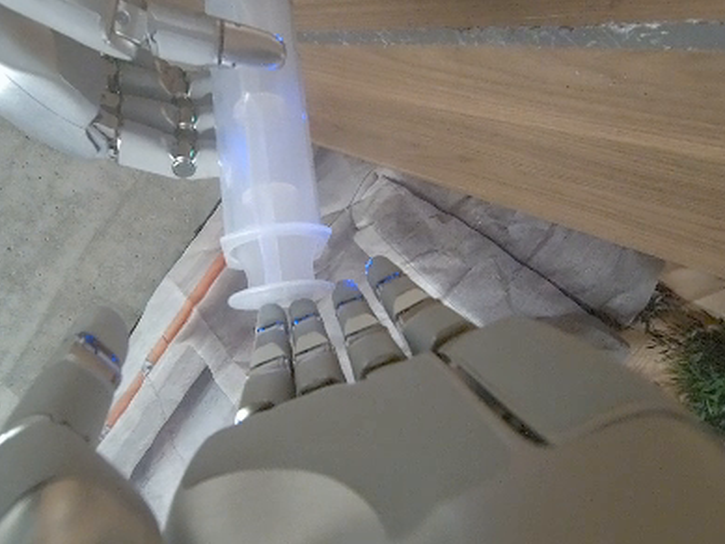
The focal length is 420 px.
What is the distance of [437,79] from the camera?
0.42m

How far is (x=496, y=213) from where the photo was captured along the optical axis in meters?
0.58

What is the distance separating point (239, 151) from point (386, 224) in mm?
471

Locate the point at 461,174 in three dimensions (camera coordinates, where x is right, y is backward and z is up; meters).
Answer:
(0.123, -0.562, 0.115)

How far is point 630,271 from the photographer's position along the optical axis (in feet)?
1.55

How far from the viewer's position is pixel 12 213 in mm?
664

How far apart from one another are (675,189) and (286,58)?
12.99 inches

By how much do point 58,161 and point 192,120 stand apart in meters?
0.65

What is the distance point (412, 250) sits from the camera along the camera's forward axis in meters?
0.61

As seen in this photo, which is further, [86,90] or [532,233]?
[532,233]

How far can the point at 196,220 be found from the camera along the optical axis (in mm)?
922

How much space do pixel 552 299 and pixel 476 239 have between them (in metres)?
0.12

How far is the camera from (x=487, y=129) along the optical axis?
0.45 metres

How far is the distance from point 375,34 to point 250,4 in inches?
9.42

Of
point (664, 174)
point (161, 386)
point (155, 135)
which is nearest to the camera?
point (155, 135)

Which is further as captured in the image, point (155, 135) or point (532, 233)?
point (532, 233)

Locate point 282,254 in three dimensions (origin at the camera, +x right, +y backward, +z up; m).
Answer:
(-0.036, -0.180, 0.007)

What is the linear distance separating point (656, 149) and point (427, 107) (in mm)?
212

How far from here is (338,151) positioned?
2.517 ft

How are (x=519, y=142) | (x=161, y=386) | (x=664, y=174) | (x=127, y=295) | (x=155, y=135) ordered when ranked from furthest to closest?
(x=127, y=295)
(x=161, y=386)
(x=519, y=142)
(x=664, y=174)
(x=155, y=135)

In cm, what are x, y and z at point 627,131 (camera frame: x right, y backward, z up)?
(19.5, -34.5, 9.7)

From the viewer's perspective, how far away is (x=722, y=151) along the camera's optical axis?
314 millimetres
